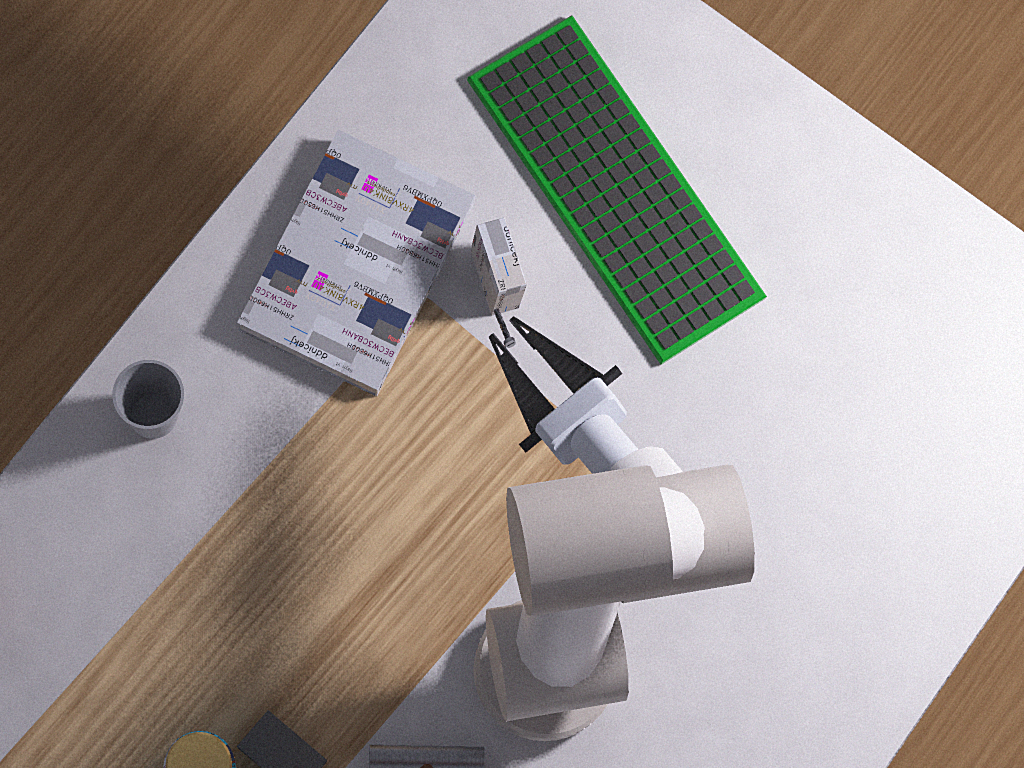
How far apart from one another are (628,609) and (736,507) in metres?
0.353

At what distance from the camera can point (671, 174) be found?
8.441ft

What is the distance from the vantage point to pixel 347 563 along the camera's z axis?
2469 mm

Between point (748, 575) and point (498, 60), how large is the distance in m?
0.681

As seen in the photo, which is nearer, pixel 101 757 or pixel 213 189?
pixel 101 757

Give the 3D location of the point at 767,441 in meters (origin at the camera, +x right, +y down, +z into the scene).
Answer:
(0.257, 0.058, 2.534)

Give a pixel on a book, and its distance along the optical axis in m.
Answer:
(356,263), 2.510 m

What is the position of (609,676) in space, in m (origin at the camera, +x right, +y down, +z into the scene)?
(0.089, 0.268, 2.301)

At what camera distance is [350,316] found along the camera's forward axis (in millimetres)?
2497

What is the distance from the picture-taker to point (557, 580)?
1.972 m

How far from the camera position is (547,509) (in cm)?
197.8

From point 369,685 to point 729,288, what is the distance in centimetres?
54.1

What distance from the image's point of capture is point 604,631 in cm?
216.0

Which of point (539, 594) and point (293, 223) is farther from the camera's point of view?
point (293, 223)

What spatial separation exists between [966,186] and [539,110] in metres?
1.055

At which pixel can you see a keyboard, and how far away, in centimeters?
(616, 189), 256.4 centimeters

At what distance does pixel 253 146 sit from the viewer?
337.5 cm

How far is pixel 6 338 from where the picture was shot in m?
3.286

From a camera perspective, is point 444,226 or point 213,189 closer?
point 444,226
